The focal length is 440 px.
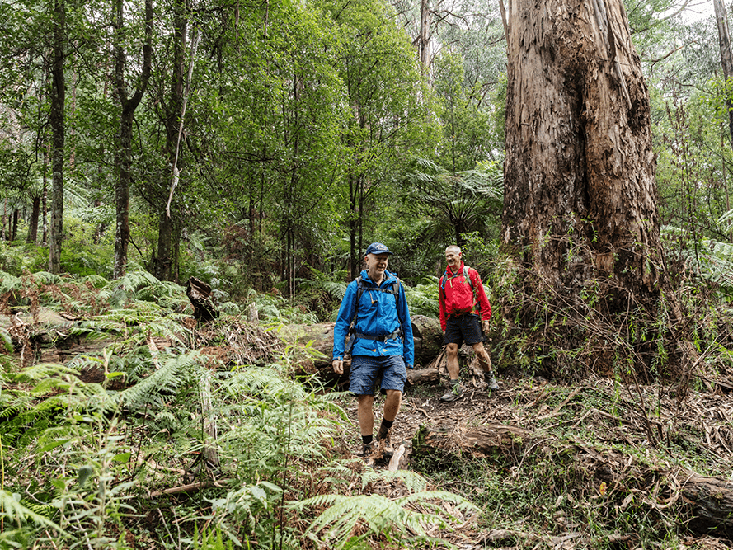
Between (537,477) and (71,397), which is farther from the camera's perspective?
(537,477)

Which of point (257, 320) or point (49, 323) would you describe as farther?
point (257, 320)

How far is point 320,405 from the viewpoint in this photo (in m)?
2.65

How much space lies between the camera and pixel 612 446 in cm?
316

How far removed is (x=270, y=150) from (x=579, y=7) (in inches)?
250

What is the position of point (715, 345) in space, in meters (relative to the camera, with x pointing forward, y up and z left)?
(3.42, -0.59, -2.89)

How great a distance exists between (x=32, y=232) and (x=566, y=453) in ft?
48.2

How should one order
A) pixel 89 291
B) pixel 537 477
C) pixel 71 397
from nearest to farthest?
1. pixel 71 397
2. pixel 537 477
3. pixel 89 291

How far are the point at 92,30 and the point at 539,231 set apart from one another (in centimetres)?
699

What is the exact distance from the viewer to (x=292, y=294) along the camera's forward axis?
33.6ft

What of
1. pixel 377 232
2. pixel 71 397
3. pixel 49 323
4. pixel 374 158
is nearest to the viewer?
pixel 71 397

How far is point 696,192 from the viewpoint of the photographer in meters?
4.41

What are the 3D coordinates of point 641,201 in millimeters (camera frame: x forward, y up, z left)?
(4910, 860, -3227)

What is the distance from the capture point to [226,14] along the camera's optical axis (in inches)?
306

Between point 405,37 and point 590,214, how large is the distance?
401 inches

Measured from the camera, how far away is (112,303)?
558 centimetres

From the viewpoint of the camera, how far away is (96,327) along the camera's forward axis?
13.9ft

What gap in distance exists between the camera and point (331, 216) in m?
10.3

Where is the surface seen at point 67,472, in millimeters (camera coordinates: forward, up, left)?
(2422, -1049, 1585)

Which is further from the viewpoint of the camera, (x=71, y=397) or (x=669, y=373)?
(x=669, y=373)

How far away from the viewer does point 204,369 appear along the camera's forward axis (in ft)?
9.27

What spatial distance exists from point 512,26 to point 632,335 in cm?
466

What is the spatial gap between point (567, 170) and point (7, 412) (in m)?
5.64
